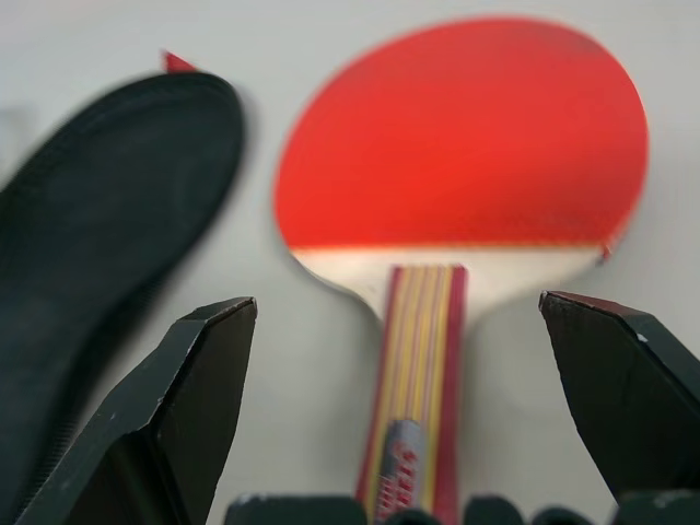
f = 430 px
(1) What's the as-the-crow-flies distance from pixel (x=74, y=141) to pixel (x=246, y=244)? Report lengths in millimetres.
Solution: 177 millimetres
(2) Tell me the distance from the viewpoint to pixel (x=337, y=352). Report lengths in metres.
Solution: 0.155 metres
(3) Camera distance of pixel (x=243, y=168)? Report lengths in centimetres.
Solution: 22.1 centimetres
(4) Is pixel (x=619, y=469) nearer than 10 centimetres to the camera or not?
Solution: Yes
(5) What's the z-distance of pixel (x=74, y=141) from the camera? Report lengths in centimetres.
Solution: 28.4 centimetres
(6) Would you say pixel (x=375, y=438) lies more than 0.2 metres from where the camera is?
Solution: No
